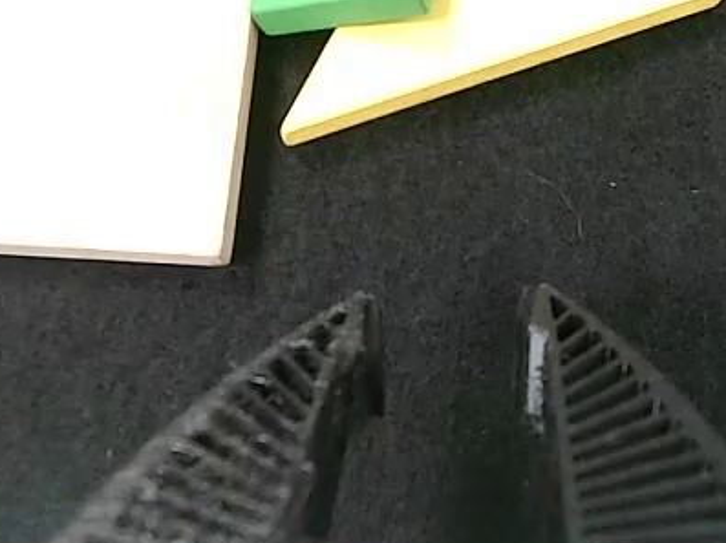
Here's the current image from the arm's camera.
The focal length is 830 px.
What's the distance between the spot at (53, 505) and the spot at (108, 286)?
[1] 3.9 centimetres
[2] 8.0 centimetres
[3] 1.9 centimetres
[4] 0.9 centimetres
[1] 3.9 centimetres
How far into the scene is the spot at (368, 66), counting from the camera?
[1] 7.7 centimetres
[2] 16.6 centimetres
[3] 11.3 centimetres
[2] 16.6 centimetres
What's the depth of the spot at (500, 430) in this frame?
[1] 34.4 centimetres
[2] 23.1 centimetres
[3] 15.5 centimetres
[3] 15.5 centimetres
